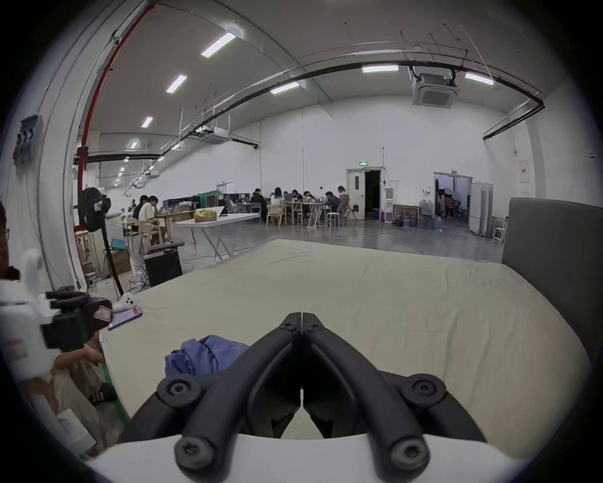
[INFO] camera depth of the point at column 187, row 158: 8.9 m.
[INFO] lens-to-point at column 298, row 122 distance: 7.3 m.
[INFO] distance camera to the point at column 278, row 91: 5.2 m.
[INFO] the point at column 397, row 203 depth from viewpoint: 6.3 m.
[INFO] straight-line distance the point at column 397, row 203 to the point at column 187, row 158: 11.8 m.
[INFO] farther from lens, the point at column 229, row 181 or the point at column 318, row 150: The point at column 229, row 181.
[INFO] 3D distance between the point at column 318, row 150 and the point at column 229, row 181: 5.7 m.
[INFO] depth at the point at column 200, row 178: 9.4 m.
